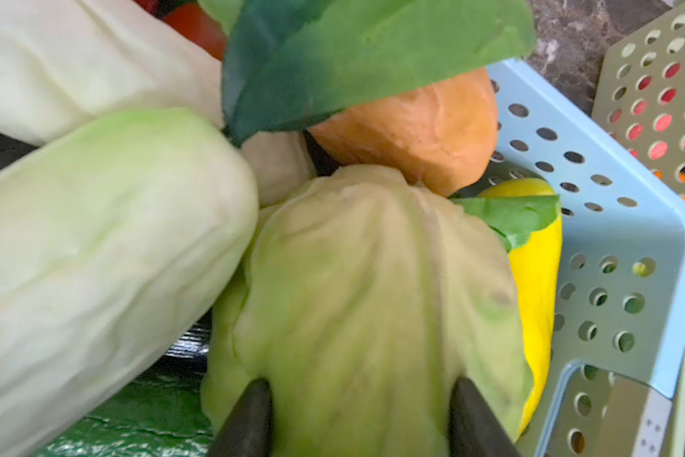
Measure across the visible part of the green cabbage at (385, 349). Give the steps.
Actual size ≈ 7.0 cm
Opposite edges: (218, 349), (523, 349)
Apparent size = 523 - 218 = 305 px
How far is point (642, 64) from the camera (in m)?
0.231
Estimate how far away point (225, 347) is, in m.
0.090
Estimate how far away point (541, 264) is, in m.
0.163
